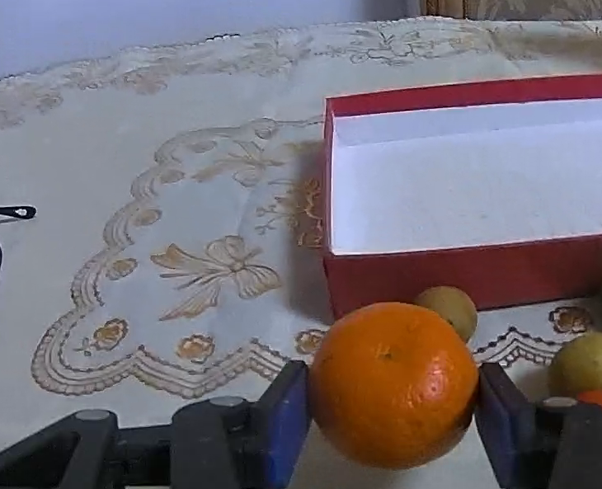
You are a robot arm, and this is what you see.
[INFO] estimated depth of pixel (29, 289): 12.4 in
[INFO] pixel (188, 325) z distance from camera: 10.6 in
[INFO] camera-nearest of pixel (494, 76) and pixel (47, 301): Pixel (47, 301)
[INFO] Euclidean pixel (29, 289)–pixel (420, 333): 10.0 in
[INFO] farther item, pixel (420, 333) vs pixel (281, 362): Pixel (281, 362)
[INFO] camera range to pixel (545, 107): 15.0 in
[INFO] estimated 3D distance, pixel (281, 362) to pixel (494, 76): 14.1 in
